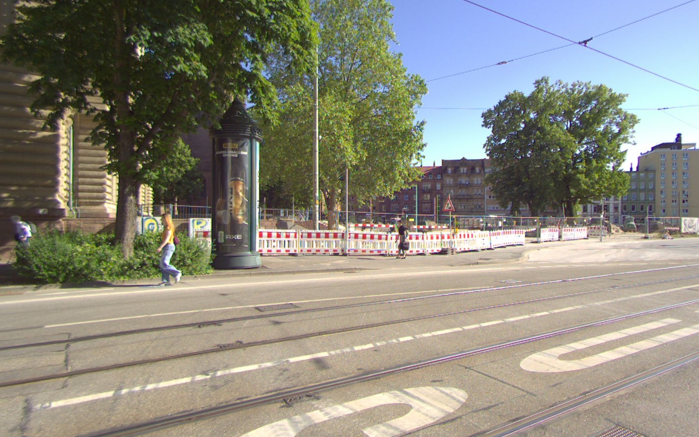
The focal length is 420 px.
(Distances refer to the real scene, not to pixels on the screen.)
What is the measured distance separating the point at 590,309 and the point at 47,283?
37.7 ft

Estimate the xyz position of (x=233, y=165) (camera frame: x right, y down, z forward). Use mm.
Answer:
(-3598, -1568, 13275)

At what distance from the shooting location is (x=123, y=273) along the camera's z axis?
1098 cm

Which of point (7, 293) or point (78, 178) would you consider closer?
point (7, 293)

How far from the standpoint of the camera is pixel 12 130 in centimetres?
1477

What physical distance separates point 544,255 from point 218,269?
44.6ft

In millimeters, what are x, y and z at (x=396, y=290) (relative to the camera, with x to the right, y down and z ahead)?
(972, 1434, 8708)

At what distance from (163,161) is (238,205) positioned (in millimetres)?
2450

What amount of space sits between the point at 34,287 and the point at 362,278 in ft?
25.0

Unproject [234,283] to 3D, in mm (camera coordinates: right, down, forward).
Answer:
(-2728, 1481, 10199)

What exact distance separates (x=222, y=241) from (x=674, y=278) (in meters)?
12.4

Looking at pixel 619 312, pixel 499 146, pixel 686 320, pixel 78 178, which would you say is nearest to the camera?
pixel 686 320

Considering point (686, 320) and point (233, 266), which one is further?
point (233, 266)

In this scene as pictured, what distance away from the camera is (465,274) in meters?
11.5

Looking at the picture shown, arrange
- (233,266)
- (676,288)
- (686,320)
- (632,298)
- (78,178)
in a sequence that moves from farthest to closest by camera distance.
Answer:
(78,178)
(233,266)
(676,288)
(632,298)
(686,320)

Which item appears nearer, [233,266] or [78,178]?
[233,266]

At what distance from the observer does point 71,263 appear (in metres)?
10.4

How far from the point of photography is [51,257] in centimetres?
1020

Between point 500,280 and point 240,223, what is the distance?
790 centimetres

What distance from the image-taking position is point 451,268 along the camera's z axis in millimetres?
13148

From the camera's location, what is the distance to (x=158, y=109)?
43.7 feet

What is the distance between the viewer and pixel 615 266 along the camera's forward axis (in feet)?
43.4

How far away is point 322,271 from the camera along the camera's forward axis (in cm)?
1282
